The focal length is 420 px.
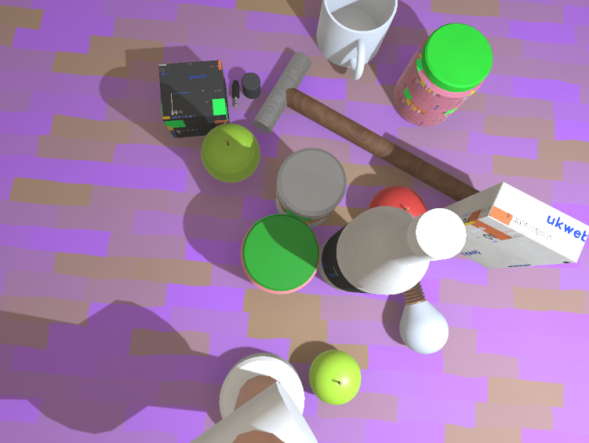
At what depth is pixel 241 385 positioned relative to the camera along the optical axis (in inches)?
18.99

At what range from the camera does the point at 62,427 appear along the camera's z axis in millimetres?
496

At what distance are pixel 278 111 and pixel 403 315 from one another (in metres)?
0.299

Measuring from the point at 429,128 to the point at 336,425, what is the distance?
403 millimetres

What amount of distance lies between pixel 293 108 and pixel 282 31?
0.120m

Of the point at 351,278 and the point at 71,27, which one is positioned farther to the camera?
the point at 71,27

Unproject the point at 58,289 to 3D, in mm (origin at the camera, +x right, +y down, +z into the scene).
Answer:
(-291, 84, 520)

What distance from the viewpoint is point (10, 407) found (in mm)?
496

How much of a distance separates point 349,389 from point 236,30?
0.485 meters

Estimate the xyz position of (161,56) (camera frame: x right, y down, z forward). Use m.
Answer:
(-0.179, -0.222, 0.572)

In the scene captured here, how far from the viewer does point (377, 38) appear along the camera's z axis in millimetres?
532

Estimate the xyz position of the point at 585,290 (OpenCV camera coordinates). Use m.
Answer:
(0.383, 0.090, 0.560)

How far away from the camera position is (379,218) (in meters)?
0.337

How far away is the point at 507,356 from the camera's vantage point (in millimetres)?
540

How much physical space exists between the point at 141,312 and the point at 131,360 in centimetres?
5.8

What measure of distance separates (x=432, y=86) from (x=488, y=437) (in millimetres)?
430

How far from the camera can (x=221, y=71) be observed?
0.506 metres

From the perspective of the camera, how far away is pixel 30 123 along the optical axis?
54.8 centimetres

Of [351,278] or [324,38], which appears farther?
[324,38]

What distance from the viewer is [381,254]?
1.037 feet
